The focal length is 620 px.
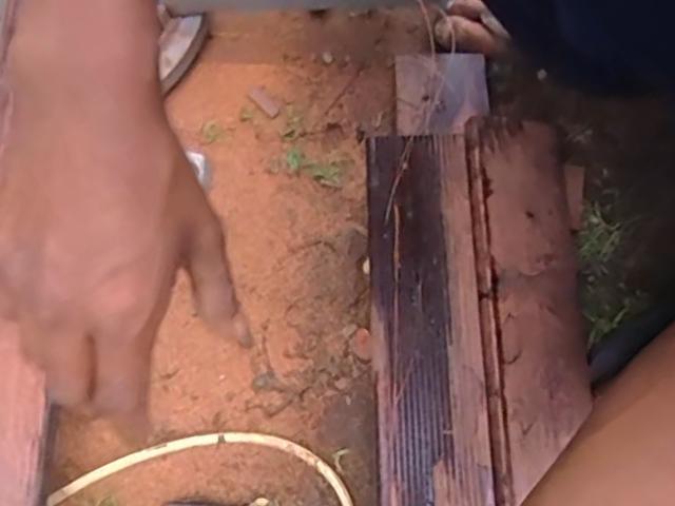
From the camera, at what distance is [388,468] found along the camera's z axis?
0.48 m

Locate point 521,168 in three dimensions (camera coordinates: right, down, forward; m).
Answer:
(0.163, -0.075, 0.553)

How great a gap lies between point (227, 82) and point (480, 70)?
0.834 ft

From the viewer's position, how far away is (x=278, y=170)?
1.999 ft

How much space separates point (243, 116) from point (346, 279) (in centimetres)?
20.0

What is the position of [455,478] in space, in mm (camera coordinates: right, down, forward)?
(90, 172, 477)

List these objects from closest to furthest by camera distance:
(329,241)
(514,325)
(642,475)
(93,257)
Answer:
(93,257) → (642,475) → (514,325) → (329,241)

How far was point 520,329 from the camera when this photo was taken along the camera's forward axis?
51.2 cm

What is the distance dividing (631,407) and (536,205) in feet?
0.86

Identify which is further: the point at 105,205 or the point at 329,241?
the point at 329,241

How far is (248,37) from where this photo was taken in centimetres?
66.4

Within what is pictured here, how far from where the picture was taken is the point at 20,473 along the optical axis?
45.0 centimetres

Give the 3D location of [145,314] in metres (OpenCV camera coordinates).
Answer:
(-0.079, 0.025, 0.255)

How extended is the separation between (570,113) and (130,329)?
19.81 inches

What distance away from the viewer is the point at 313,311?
56.6 centimetres

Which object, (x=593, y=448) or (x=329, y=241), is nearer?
(x=593, y=448)

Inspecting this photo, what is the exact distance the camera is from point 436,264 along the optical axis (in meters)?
0.53

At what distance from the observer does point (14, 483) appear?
1.466 feet

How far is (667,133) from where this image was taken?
0.59 m

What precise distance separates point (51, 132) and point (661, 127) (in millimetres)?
554

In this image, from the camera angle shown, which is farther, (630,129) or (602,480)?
(630,129)

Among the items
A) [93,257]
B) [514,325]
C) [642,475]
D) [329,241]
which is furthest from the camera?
[329,241]

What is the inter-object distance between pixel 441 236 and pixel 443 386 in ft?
0.41
